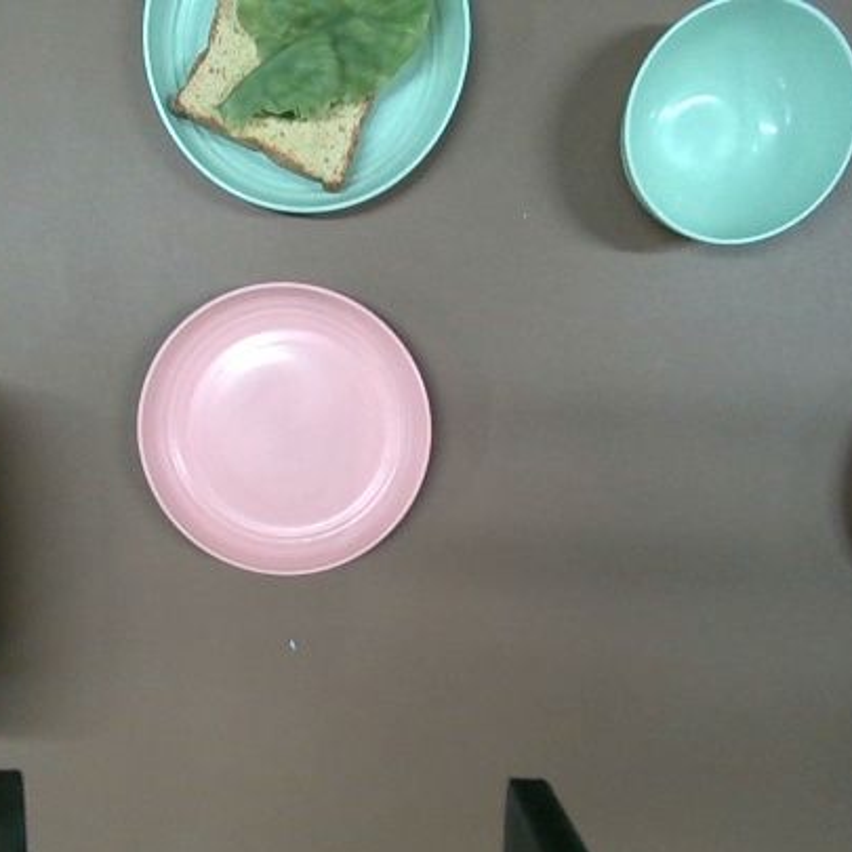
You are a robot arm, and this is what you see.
### How much does the wrist need to advance for the fingertips to be even with the pink plate at column 285, row 426? (Unit: inches) Number only.
16.2

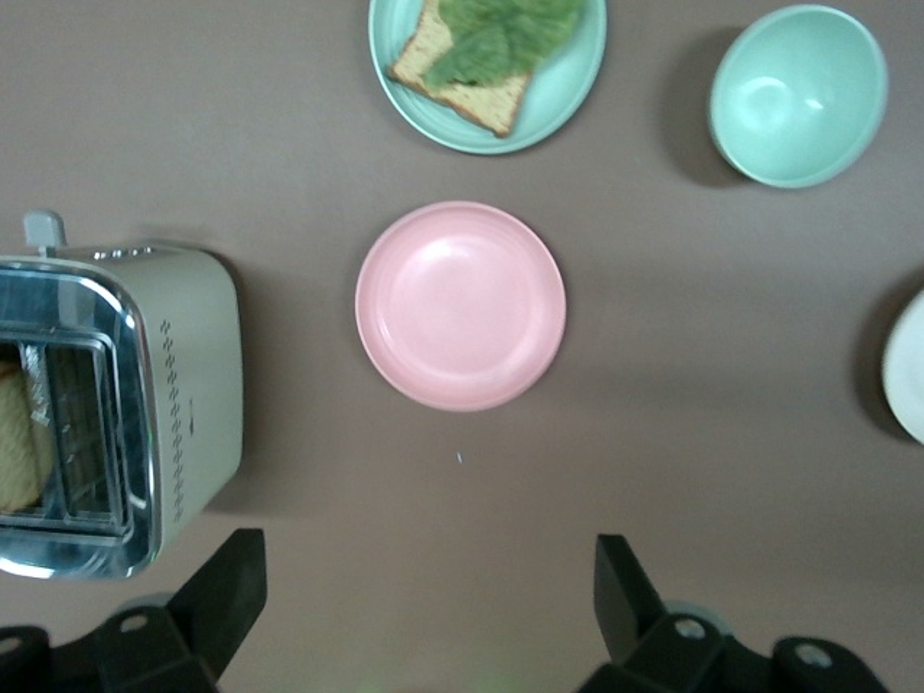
### How much does the wrist need to advance for the fingertips to be even with the pale pink plate at column 462, row 305? (Unit: inches) Number only.
15.3

